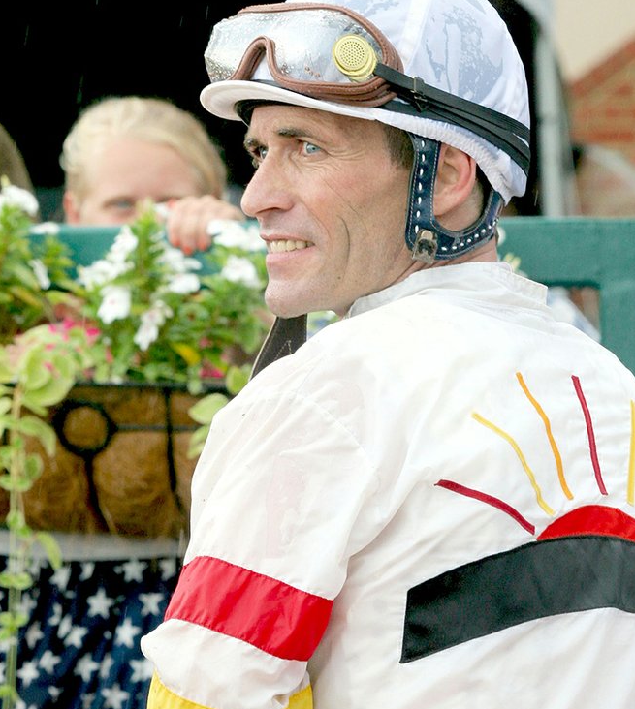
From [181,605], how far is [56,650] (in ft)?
8.66

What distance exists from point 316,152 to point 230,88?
14 cm

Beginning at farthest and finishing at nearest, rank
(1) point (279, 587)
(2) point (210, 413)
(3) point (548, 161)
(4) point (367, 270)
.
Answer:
(3) point (548, 161) > (2) point (210, 413) > (4) point (367, 270) > (1) point (279, 587)

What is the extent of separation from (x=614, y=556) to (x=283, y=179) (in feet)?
2.51

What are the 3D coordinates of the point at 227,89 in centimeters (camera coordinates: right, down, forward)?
(-12, -34, 354)

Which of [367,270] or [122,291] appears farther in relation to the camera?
[122,291]

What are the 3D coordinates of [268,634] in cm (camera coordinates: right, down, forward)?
(-5, 29, 285)

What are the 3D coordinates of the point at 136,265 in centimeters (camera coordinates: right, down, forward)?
(-37, -18, 565)

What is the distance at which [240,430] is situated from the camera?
3.09 m

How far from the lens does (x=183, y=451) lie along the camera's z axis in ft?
17.3

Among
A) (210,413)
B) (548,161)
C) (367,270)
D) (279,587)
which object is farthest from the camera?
(548,161)

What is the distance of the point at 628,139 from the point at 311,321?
491 inches

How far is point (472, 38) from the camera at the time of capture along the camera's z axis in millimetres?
3462

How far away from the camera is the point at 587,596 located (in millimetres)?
3019

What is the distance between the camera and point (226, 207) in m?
6.38

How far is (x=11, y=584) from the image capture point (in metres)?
5.32

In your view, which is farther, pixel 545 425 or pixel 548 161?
pixel 548 161

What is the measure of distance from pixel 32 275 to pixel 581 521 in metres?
2.85

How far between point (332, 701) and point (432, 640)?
16 cm

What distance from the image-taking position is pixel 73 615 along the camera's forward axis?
5553 mm

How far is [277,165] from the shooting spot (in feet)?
11.8

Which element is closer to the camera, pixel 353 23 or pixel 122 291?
pixel 353 23

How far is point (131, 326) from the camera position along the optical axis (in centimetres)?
559
